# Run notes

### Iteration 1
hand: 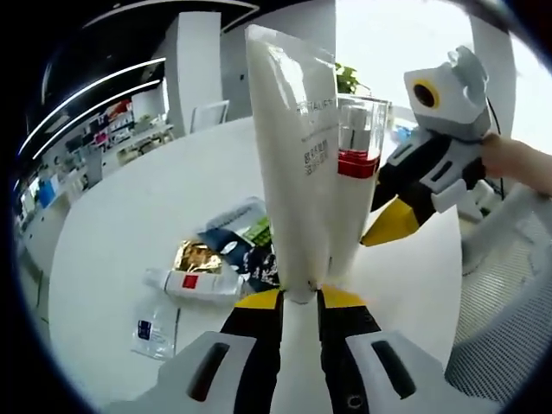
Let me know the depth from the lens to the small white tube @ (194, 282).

approximately 5.9 inches


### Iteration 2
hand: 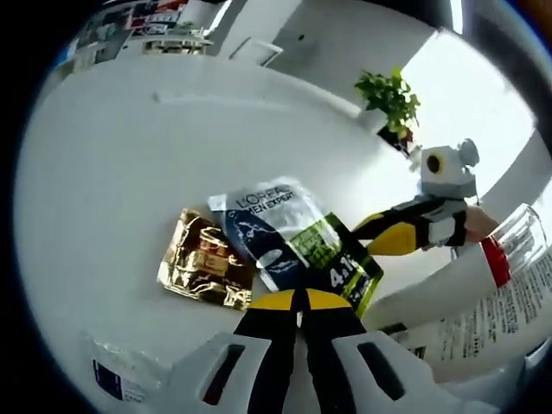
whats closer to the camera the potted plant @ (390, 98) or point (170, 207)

point (170, 207)


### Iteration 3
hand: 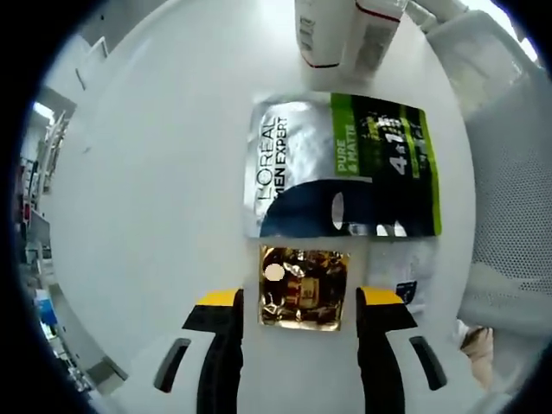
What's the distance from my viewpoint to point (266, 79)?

approximately 5.5 inches

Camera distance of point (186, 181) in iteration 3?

approximately 5.5 inches

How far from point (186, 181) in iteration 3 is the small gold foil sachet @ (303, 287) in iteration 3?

approximately 4.9 inches

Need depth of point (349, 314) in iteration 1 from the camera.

approximately 2.8 inches

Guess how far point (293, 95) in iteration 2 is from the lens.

approximately 20.6 inches

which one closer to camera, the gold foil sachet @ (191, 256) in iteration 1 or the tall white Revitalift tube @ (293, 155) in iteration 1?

the tall white Revitalift tube

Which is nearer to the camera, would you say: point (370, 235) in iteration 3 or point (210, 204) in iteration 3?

point (370, 235) in iteration 3

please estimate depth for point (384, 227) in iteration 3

approximately 4.4 inches

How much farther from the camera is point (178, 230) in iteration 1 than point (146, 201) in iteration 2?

5.3 inches

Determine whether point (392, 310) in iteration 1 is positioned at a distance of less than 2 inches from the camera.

no

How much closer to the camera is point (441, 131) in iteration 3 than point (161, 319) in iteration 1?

1.2 inches

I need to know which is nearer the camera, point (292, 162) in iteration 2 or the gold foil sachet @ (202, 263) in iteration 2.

the gold foil sachet @ (202, 263) in iteration 2

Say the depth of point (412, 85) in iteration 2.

approximately 52.2 inches

